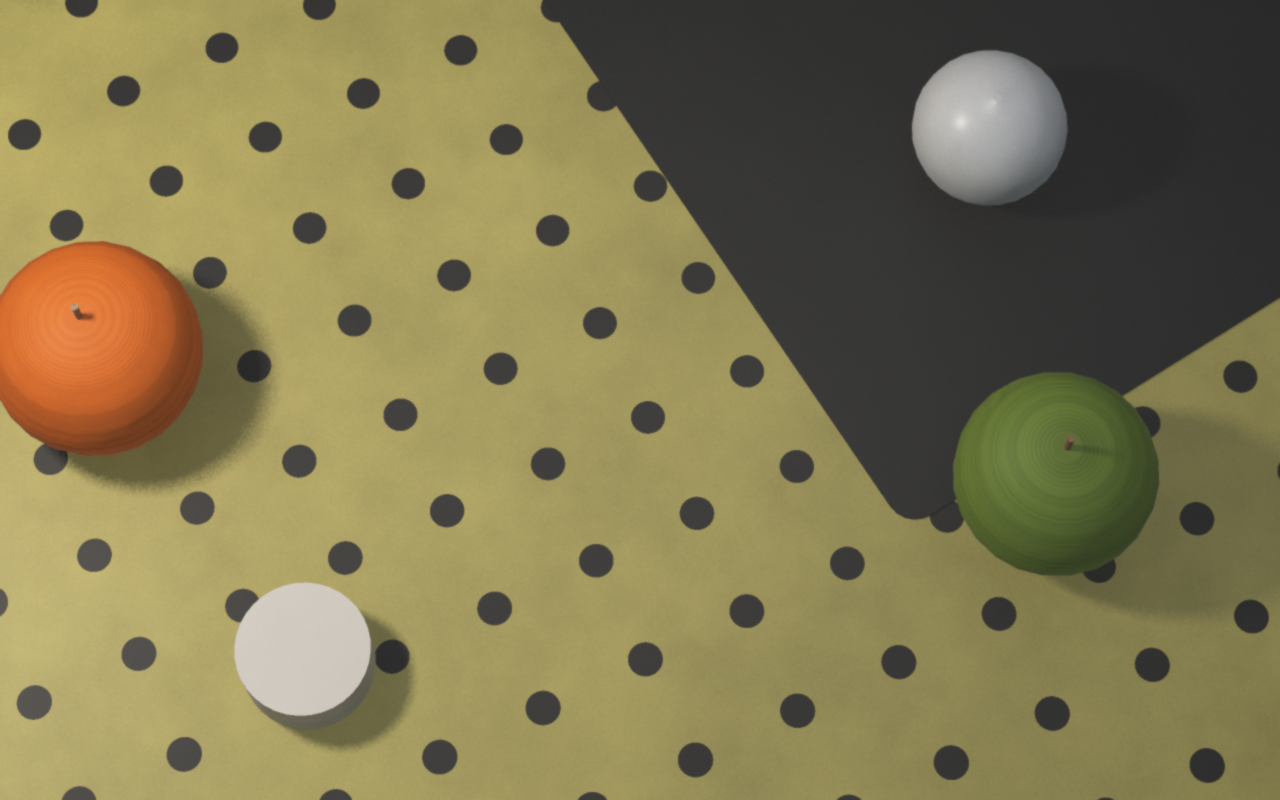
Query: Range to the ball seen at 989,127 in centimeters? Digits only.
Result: 118
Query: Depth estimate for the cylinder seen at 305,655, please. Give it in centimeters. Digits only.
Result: 116
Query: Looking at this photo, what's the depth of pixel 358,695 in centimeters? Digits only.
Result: 116
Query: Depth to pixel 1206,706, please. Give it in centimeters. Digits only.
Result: 118
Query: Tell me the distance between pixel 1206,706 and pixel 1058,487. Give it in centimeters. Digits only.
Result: 11
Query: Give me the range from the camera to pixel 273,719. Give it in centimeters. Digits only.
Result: 117
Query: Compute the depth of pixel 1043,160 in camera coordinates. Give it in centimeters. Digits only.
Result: 119
